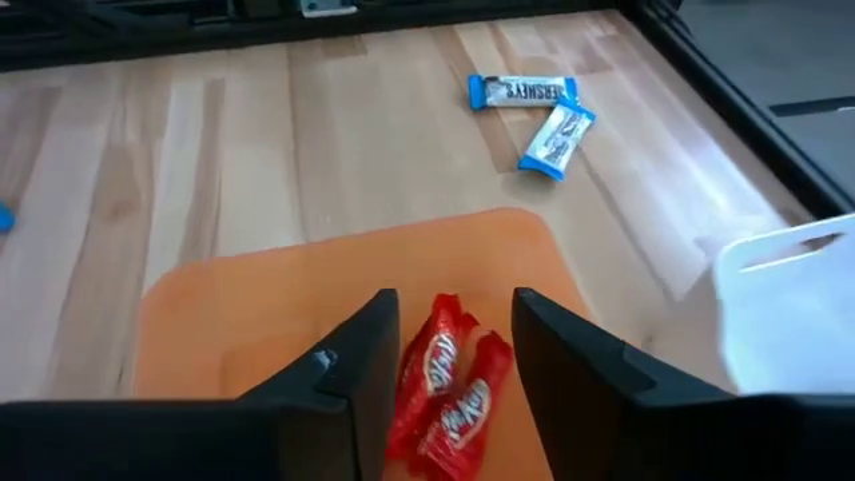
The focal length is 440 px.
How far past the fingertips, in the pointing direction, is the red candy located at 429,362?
Close to 7.8 centimeters.
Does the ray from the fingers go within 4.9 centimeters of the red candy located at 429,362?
no
